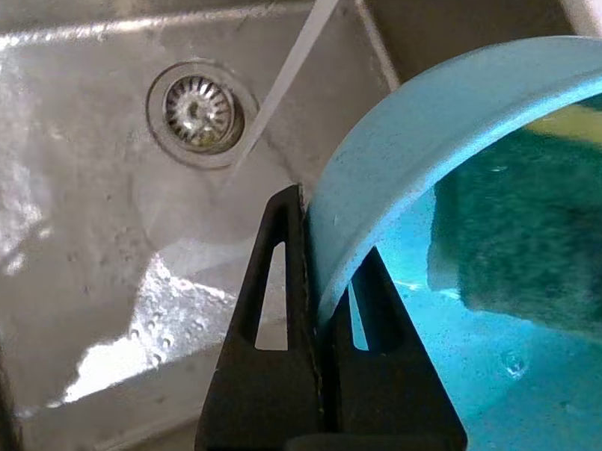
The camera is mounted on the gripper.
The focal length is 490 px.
Question: The point at column 145, row 387 to the point at column 238, row 124, how far? (in centimeters) Digits only.
Answer: 26.4

Question: Distance of the point at column 143, row 73 from the lens? (in centimeters) Digits only.
Answer: 46.5

Question: Looking at this photo, what's the depth of the point at column 169, row 447? (in centimeters) Digits only.
Answer: 38.3

Question: Could you estimate how far the point at column 315, row 157 is from the camera? (in centimeters) Digits only.
Answer: 52.4

Question: Depth reading at the point at column 238, row 124? (in centimeters) Digits only.
Answer: 49.4

